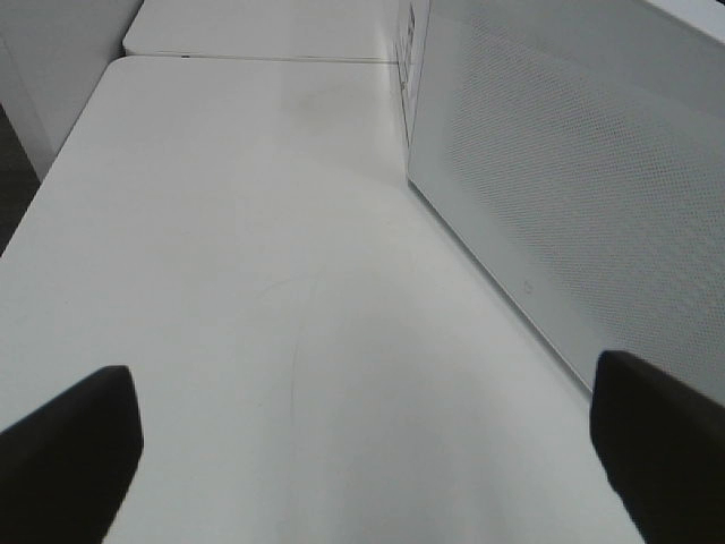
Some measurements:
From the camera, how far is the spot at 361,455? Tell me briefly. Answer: Approximately 360 mm.
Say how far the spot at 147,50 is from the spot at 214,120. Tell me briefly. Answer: Around 180 mm.
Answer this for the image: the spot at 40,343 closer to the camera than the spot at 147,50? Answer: Yes
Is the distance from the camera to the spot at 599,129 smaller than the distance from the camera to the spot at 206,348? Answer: Yes
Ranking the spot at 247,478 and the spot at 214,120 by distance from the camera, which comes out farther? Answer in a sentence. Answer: The spot at 214,120 is further.
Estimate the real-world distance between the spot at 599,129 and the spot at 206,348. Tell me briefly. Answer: Roughly 299 mm in a straight line.
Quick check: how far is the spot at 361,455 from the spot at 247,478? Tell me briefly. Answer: 72 mm or so.
